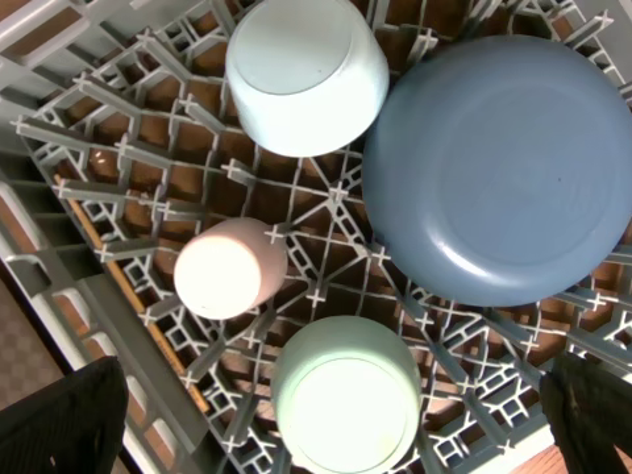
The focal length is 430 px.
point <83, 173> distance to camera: 37.5 centimetres
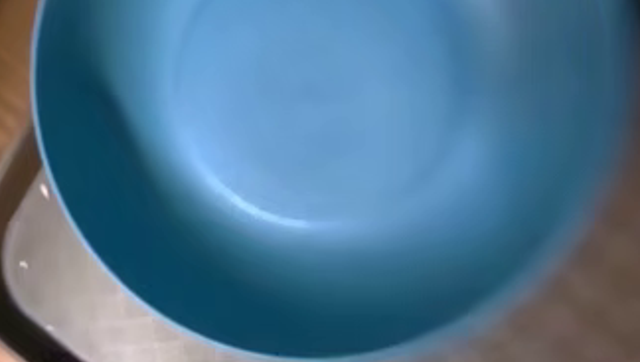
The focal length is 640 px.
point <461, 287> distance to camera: 24.0 centimetres
